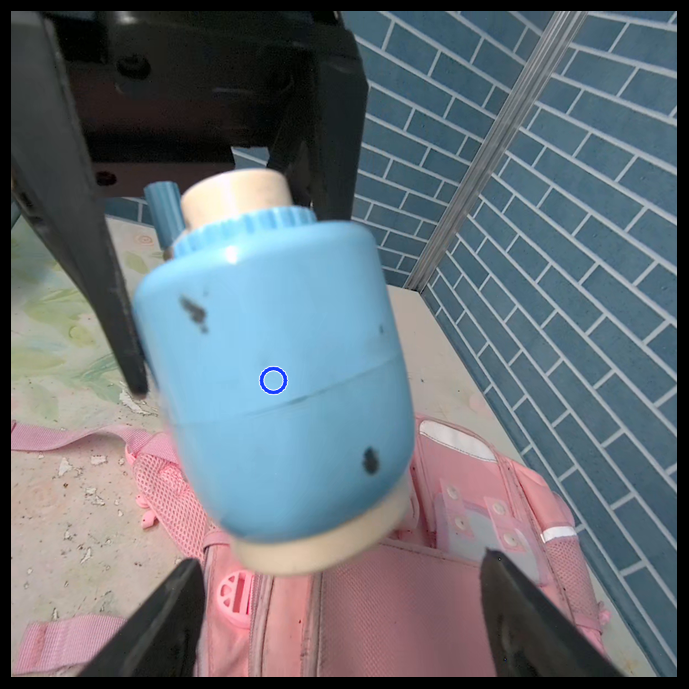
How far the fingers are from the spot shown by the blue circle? The fingertips are 2.2 inches from the spot shown by the blue circle.
